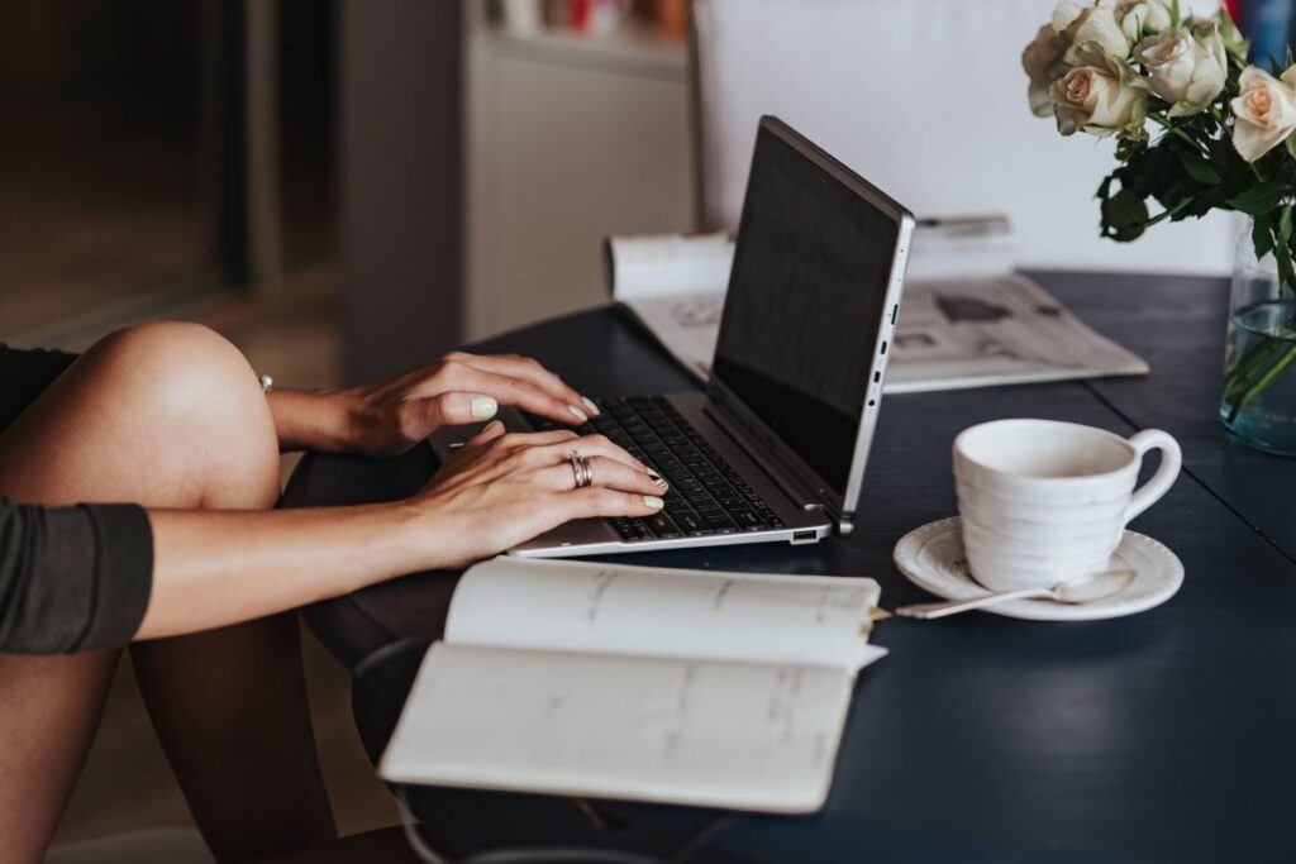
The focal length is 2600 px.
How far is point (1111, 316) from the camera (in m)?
1.772
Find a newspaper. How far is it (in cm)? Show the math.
Pixel: (932, 319)
Opposite edges: (609, 280), (1146, 366)
Size in the image = √((1146 − 609)² + (366 − 280)²) = 544 px
Real size ≈ 36.9 cm
Depth = focal length × real size / size in the image = 2600 × 36.9 / 544 = 176.4 cm
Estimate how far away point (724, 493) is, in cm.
140.2
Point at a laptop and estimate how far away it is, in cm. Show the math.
Pixel: (766, 373)
Opposite edges: (665, 548), (871, 186)
Size in the image = √((871 − 665)² + (548 − 186)²) = 417 px
Real size ≈ 22.7 cm
Depth = focal length × real size / size in the image = 2600 × 22.7 / 417 = 141.5 cm
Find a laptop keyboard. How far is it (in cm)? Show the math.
Pixel: (681, 469)
Opposite edges: (600, 407), (768, 529)
Size in the image = √((768 − 600)² + (529 − 407)²) = 208 px
Real size ≈ 11.5 cm
Depth = focal length × real size / size in the image = 2600 × 11.5 / 208 = 143.8 cm
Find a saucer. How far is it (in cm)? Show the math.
Pixel: (958, 583)
Opposite edges: (896, 562), (1178, 588)
Size in the image = √((1178 − 896)² + (588 − 562)²) = 283 px
Real size ≈ 14.3 cm
Depth = focal length × real size / size in the image = 2600 × 14.3 / 283 = 131.4 cm
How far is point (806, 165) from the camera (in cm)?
144.3
